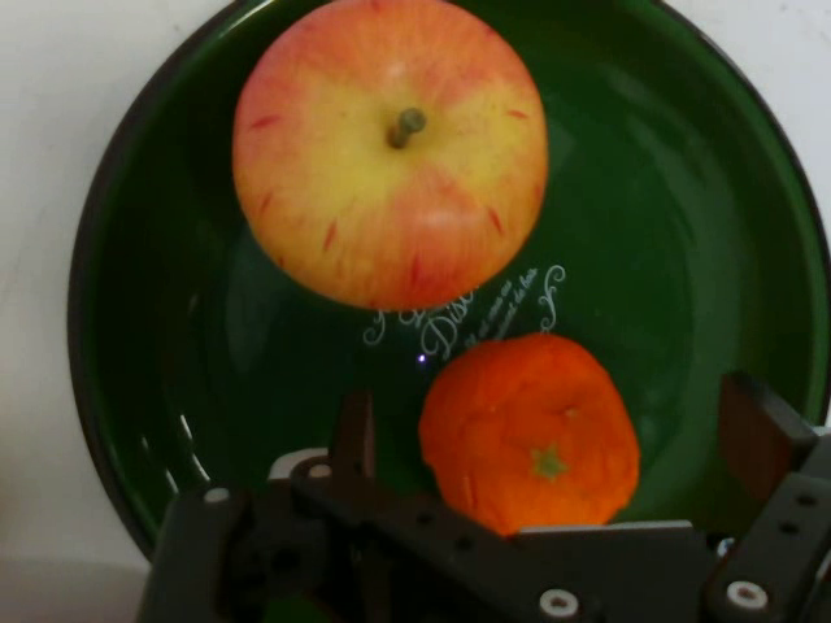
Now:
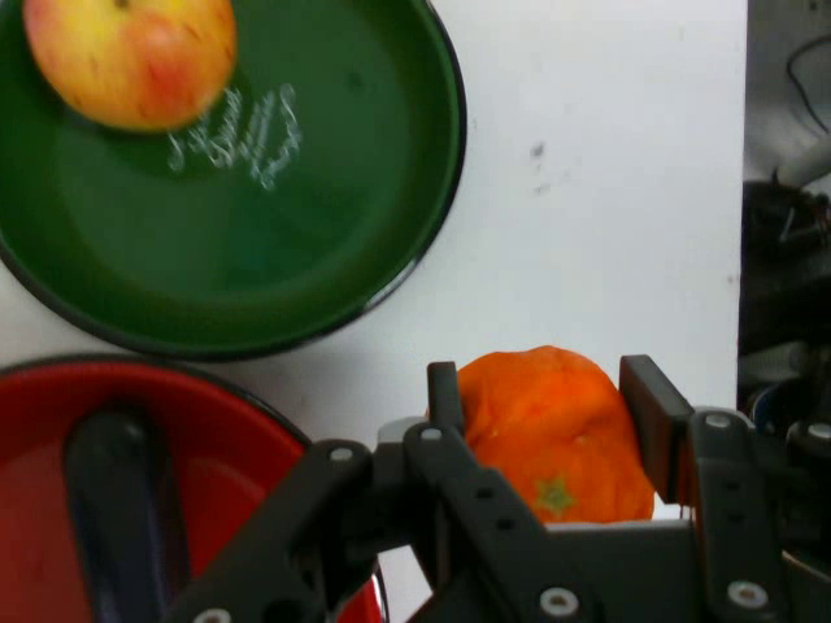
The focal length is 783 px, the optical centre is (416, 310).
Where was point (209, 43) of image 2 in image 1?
[510, 239]
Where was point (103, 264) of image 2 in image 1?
[232, 464]
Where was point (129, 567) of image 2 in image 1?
out of view
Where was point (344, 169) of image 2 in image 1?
hidden
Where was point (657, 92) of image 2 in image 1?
out of view
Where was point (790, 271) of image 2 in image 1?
out of view
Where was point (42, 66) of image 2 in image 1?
[245, 198]
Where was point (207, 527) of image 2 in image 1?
out of view
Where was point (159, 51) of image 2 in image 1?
[438, 242]
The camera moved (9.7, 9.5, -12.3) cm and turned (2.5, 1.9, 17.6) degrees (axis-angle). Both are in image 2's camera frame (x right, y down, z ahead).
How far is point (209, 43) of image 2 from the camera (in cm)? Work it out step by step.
Match in image 1: (510, 239)
Lens distortion: small
Corrected for the turn = (510, 239) rotated by (-2.5, -1.9, -17.6) degrees = (463, 252)
Parallax in x = 463 - 209 = 254 px
Pixels from centre = 463 - 416 = 47 px
Depth = (focal length * move right - pixels from centre * move ahead) / parallax = (783 * 9.7 - 47 * (-12.3)) / 254 = (7595.1 - (-578.1)) / 254 = 8173.2 / 254 = 32.2 cm
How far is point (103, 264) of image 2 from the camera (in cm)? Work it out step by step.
Match in image 1: (232, 464)
Lens distortion: small
Corrected for the turn = (232, 464) rotated by (-2.5, -1.9, -17.6) degrees = (264, 554)
Parallax in y = 554 - 264 = 290 px
Pixels from centre = 554 - 310 = 244 px
Depth = (focal length * move down - pixels from centre * move ahead) / parallax = (783 * 9.5 - 244 * (-12.3)) / 290 = (7438.5 - (-3001.2)) / 290 = 10439.7 / 290 = 36.0 cm
